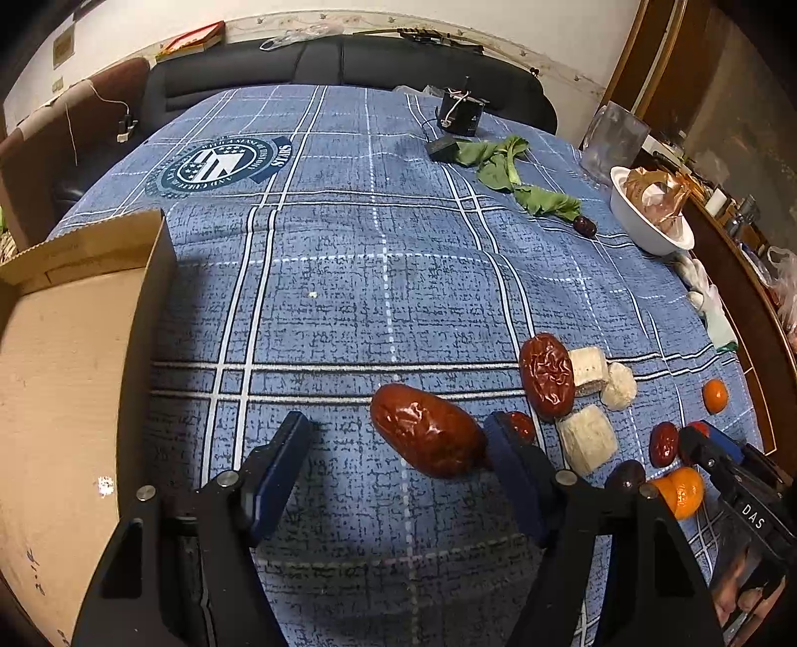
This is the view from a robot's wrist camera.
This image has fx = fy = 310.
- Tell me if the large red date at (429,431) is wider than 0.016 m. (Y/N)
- Y
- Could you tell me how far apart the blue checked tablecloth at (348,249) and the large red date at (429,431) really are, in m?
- 0.115 m
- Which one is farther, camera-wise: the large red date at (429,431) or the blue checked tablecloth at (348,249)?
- the blue checked tablecloth
